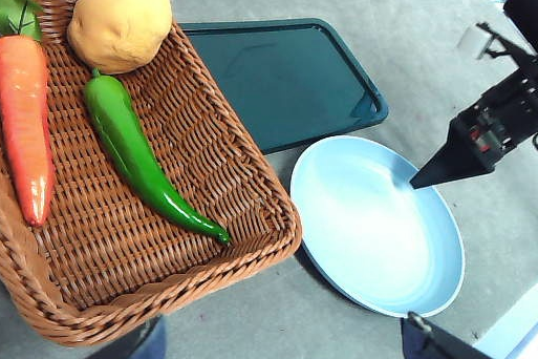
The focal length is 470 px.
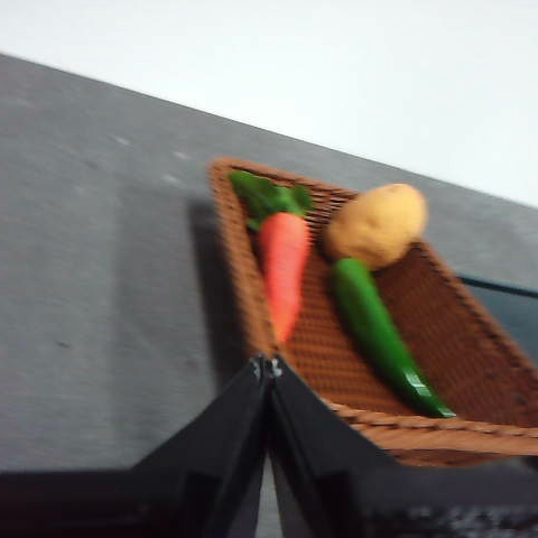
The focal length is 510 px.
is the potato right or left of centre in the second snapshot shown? right
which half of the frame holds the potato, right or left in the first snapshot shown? left
